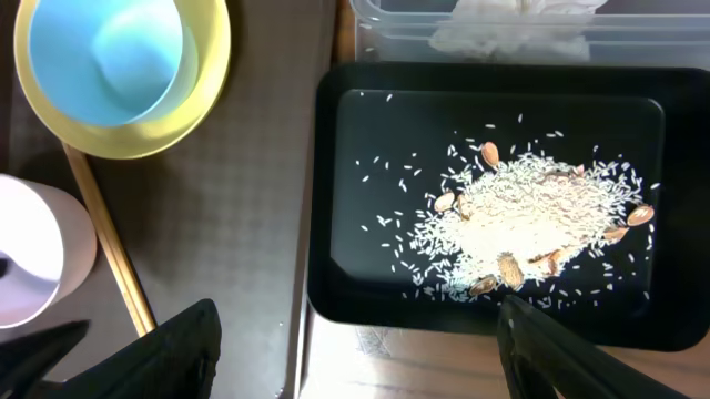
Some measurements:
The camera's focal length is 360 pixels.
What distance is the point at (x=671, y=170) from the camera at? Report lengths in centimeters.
It's roughly 26.3 centimeters from the lens.
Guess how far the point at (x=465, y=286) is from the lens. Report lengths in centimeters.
28.7 centimeters or so.
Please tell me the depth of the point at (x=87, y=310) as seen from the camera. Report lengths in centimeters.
About 32.0 centimeters from the camera.
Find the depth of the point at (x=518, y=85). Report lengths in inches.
Its depth is about 10.5 inches.
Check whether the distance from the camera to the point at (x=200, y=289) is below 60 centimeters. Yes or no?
yes
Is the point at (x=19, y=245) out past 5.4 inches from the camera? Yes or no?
yes
